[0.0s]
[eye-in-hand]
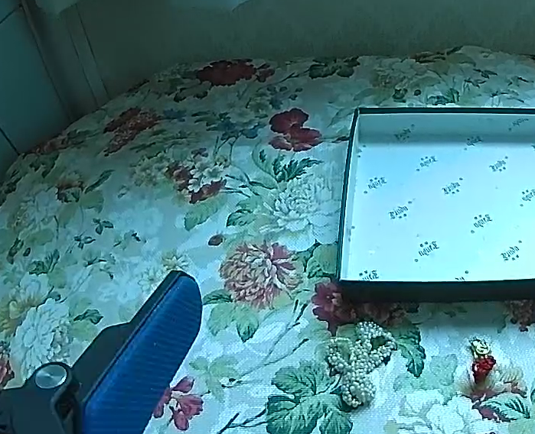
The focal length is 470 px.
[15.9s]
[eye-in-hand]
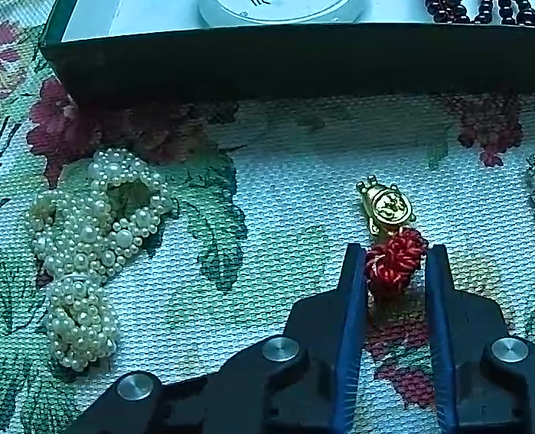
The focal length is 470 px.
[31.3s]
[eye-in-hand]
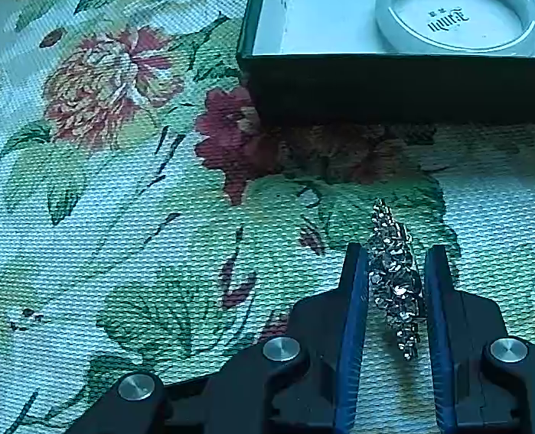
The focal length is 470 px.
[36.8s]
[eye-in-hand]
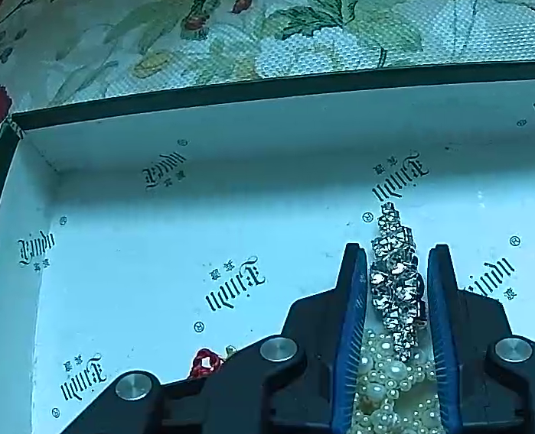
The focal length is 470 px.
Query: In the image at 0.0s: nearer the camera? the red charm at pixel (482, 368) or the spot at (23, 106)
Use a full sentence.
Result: From the camera's viewpoint, the closer of the red charm at pixel (482, 368) and the spot at (23, 106) is the red charm at pixel (482, 368).
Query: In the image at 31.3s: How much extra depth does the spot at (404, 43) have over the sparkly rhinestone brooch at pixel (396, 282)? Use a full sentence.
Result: The camera's distance to the spot at (404, 43) is greater than its distance to the sparkly rhinestone brooch at pixel (396, 282) by 3.7 centimeters.
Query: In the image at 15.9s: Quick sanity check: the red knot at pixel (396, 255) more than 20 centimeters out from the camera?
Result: no
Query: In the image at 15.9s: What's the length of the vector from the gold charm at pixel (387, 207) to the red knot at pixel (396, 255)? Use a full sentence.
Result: Between the gold charm at pixel (387, 207) and the red knot at pixel (396, 255), the distance is 1.6 centimeters.
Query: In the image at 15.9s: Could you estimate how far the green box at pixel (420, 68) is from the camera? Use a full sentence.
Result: The range from the camera to the green box at pixel (420, 68) is 13.7 centimeters.
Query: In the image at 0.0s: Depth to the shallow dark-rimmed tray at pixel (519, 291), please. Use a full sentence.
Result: The shallow dark-rimmed tray at pixel (519, 291) has a depth from the camera of 32.9 centimeters.
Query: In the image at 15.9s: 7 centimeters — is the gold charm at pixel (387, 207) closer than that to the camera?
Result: no
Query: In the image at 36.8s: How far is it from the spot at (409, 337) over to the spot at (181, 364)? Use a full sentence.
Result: The segment joining the spot at (409, 337) and the spot at (181, 364) has a length of 6.4 centimeters.
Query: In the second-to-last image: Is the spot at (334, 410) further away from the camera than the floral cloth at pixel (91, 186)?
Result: no
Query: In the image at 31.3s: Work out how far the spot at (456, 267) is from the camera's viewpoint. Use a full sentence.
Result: The spot at (456, 267) lies at roughly 13.1 centimeters from the camera.
